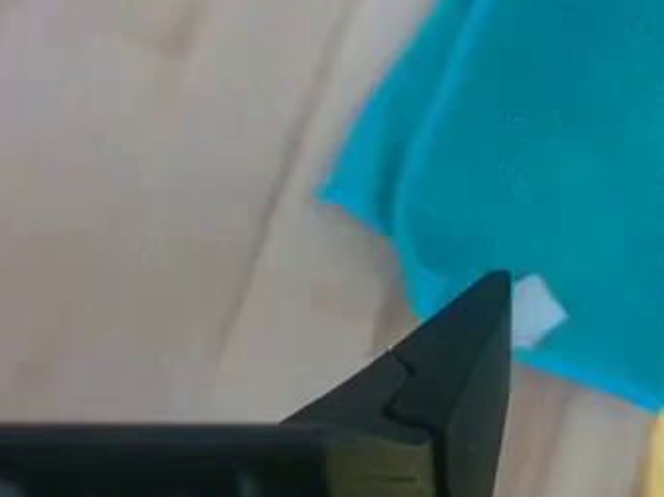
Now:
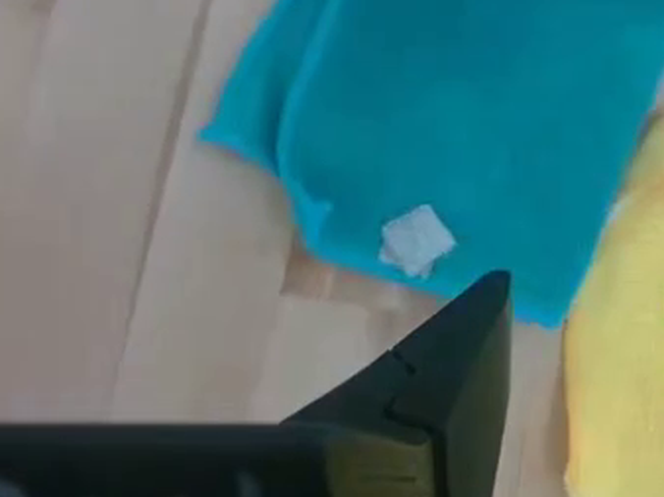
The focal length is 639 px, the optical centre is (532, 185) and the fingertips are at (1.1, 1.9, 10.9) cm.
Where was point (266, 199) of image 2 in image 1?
[376, 265]
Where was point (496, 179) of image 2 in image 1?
[609, 255]
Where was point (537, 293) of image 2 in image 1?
[639, 379]
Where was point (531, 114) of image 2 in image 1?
[649, 193]
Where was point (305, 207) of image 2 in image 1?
[413, 272]
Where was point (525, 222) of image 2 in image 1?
[634, 303]
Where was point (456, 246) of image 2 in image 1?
[566, 320]
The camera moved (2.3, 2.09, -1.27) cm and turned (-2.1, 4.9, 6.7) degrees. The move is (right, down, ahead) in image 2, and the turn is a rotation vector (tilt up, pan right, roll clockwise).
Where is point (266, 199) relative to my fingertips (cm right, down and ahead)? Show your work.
Match in image 1: (376, 265)
Lens distortion: small
With the camera's turn undone = (376, 265) rotated by (2.1, -4.9, -6.7) degrees = (327, 264)
Disparity in y = 264 - 199 = 65 px
Pixels from centre = 264 - 185 = 79 px
Depth = (focal length * move down - pixels from centre * move ahead) / disparity = (639 * 2.09 - 79 * (-1.27)) / 65 = (1335.51 - (-100.33)) / 65 = 1435.84 / 65 = 22.1 cm
Right of the camera = (x - centre x) * depth / focal length = (266 - 532) * 22.1 / 639 = -9.2 cm
Down from the camera = (y - centre y) * depth / focal length = (199 - 185) * 22.1 / 639 = 0.5 cm
Offset = (right, down, depth) - fingertips = (-9.2, 0.5, 22.1) - (1.1, 1.9, 10.9) = (-10.3, -1.4, 11.2) cm
Between the fingers? no
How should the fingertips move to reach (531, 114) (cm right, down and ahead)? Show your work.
Match in image 1: (649, 193)
Lens distortion: small
With the camera's turn undone = (649, 193) rotated by (2.1, -4.9, -6.7) degrees = (592, 159)
Disparity in x = 592 - 531 = 61 px
Pixels from centre = 592 - 532 = 60 px
Depth = (focal length * move right - pixels from centre * move ahead) / disparity = (639 * 2.3 - 60 * (-1.27)) / 61 = (1469.7 - (-76.2)) / 61 = 1545.9 / 61 = 25.3 cm
Right of the camera = (x - centre x) * depth / focal length = (531 - 532) * 25.3 / 639 = 0.0 cm
Down from the camera = (y - centre y) * depth / focal length = (114 - 185) * 25.3 / 639 = -2.8 cm
Offset = (right, down, depth) - fingertips = (0.0, -2.8, 25.3) - (1.1, 1.9, 10.9) = (-1.1, -4.7, 14.4) cm
Between the fingers? no
